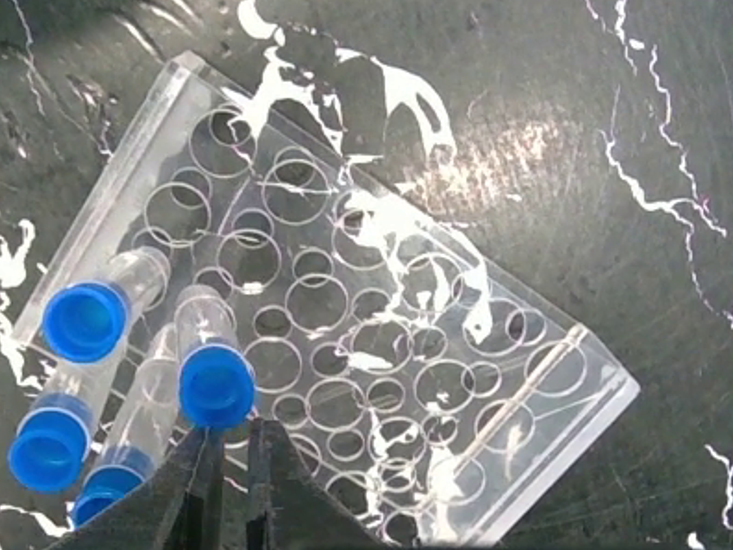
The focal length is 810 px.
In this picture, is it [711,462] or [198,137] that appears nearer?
[198,137]

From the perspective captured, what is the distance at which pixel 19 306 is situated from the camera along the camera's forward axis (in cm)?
21.4

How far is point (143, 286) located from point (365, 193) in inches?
2.45

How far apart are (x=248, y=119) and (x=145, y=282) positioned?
0.160ft

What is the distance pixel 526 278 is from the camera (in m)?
0.226

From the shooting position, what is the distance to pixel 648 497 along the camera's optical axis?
252 millimetres

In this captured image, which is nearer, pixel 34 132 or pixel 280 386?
pixel 34 132

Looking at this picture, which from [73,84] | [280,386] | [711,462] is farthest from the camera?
[711,462]

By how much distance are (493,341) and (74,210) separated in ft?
0.393

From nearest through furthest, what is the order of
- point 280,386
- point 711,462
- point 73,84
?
point 73,84 → point 280,386 → point 711,462

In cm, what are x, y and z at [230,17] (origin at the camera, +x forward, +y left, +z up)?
(19.7, 3.3, 6.2)

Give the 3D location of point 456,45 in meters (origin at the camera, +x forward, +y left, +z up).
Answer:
(0.205, -0.021, 0.056)

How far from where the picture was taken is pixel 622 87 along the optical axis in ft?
0.695

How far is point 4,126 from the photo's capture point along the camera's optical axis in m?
0.199

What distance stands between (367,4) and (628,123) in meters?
0.072

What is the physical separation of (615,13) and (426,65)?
46mm

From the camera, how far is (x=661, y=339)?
235 millimetres

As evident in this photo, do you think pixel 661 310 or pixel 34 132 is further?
pixel 661 310

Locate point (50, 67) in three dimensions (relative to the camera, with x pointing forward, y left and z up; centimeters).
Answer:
(19.6, 7.9, 5.2)

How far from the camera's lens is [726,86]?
8.44 inches

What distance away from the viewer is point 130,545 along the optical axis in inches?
3.22

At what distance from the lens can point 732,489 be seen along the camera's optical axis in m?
0.254

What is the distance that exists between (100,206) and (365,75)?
76 millimetres
